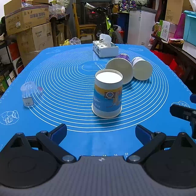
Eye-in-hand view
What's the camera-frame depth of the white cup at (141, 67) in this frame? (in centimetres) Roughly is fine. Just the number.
32
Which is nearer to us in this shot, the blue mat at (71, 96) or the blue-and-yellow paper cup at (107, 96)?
blue-and-yellow paper cup
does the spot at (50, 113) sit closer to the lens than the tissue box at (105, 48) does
yes
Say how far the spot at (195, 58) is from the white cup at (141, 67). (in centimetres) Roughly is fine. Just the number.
67
